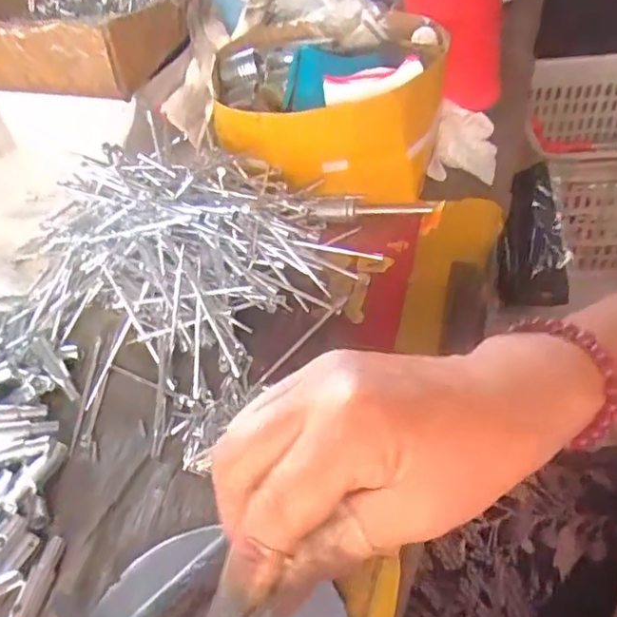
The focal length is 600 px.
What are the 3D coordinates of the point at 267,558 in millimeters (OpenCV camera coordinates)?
(-13, 82, 199)

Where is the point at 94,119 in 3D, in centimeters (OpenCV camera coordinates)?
(-19.9, -17.7, 56.2)

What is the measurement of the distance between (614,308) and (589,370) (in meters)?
0.075

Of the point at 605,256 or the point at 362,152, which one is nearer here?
the point at 362,152

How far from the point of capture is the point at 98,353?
16.37 inches

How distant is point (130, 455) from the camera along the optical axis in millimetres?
354

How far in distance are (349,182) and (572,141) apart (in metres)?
1.043

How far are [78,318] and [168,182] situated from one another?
4.71 inches

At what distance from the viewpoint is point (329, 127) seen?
0.413m

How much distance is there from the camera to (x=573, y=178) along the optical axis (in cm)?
98.7

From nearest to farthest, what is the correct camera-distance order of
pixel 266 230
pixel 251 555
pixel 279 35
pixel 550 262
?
pixel 251 555, pixel 266 230, pixel 279 35, pixel 550 262

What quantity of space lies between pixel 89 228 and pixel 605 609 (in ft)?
1.401

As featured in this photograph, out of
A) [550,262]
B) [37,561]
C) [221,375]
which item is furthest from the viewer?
[550,262]

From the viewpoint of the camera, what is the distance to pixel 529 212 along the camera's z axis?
1000 millimetres

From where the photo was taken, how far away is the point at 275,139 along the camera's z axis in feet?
1.409

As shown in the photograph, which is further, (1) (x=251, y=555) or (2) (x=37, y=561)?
(2) (x=37, y=561)

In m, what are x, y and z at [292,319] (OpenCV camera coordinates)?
(-0.010, 0.007, 0.396)

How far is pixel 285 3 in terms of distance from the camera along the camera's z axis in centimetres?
50.2

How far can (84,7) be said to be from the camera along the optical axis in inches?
22.19

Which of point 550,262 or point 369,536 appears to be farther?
point 550,262

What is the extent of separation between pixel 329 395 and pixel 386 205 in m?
0.262

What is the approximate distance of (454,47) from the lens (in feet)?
2.213

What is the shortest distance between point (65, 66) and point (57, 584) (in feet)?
1.178
